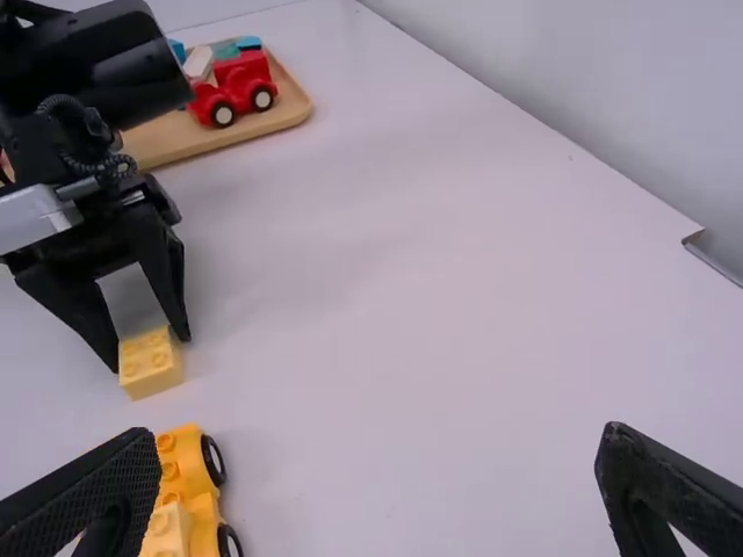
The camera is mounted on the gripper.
Query: Given the gripper's current pointing direction, how far ahead of the fingertips is the small yellow block at <151, 370>? Tell me briefly.
Result: 151 millimeters along the approach axis.
Query: right shift needed to reach the small yellow block at <151, 370>? (yes/no)
Result: No.
